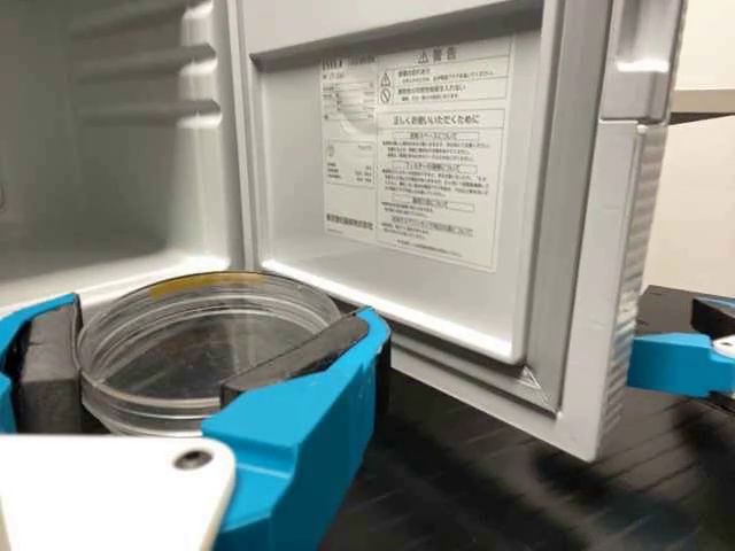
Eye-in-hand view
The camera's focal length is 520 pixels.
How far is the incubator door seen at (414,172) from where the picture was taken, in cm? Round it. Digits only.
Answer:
31
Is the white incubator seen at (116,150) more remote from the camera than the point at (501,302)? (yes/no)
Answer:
Yes.
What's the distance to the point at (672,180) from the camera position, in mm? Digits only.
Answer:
770
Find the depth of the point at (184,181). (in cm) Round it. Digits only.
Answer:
51
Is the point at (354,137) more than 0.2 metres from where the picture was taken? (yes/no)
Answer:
Yes.
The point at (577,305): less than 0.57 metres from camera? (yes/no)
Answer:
Yes.
